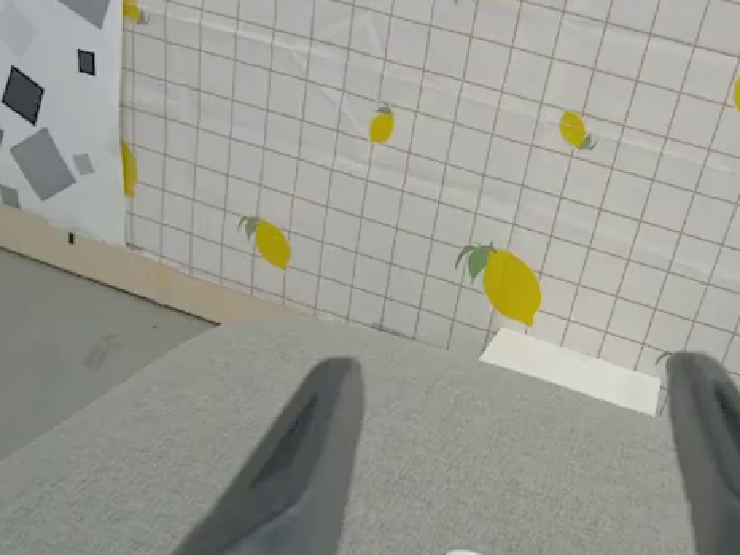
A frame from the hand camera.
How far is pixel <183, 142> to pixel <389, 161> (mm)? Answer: Best guess: 285 millimeters.
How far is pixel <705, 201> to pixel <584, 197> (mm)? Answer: Best guess: 134 millimeters.
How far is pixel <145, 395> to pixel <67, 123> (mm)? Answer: Best guess: 833 millimeters.
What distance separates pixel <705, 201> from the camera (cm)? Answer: Pixel <705, 201> sits about 83.4 centimeters away.
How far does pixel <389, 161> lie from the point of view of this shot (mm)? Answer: Roughly 973 millimeters from the viewpoint.
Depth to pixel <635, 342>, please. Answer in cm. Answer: Close to 91.6 centimeters.
